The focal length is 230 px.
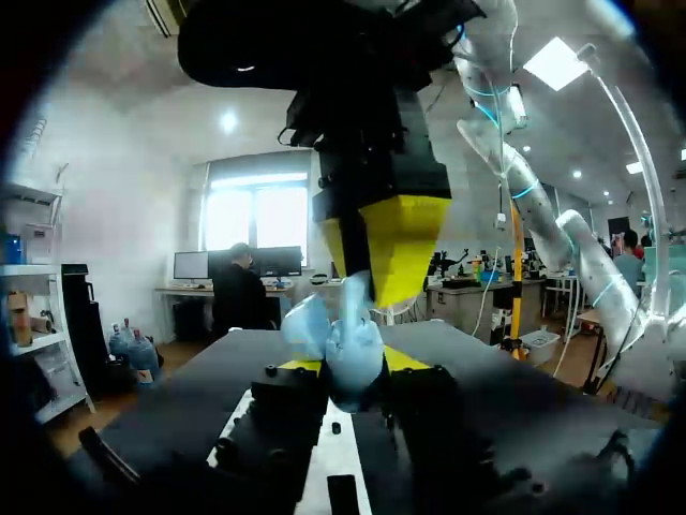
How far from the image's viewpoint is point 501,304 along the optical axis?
1.484 m

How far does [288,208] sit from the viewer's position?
2841 mm

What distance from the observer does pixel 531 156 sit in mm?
2438

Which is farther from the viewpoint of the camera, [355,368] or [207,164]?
[207,164]

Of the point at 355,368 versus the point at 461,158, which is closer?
the point at 355,368

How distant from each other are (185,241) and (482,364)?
3.507 meters

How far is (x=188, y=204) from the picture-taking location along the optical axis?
8.464 ft

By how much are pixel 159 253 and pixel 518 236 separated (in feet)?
11.009

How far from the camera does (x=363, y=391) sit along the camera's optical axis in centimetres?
8.0

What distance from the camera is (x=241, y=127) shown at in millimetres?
2021

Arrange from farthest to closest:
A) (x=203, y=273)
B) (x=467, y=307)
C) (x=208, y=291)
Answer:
(x=203, y=273) > (x=208, y=291) > (x=467, y=307)

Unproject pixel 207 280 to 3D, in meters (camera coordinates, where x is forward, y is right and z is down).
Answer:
(2.284, -1.735, 0.214)

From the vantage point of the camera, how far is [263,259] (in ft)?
7.439

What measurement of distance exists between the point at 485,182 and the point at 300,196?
2759 millimetres

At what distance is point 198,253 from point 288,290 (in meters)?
1.245

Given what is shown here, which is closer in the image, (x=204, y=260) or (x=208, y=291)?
(x=208, y=291)

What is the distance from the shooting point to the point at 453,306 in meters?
1.389

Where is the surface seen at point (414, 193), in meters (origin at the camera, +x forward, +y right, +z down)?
(0.059, 0.017, -0.019)

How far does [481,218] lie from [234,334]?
334.1 cm

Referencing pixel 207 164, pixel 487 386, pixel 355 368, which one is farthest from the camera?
pixel 207 164

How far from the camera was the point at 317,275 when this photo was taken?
2222 millimetres

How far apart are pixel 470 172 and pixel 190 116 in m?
3.780

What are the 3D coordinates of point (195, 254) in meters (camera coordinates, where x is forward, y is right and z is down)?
(2.278, -1.927, -0.095)
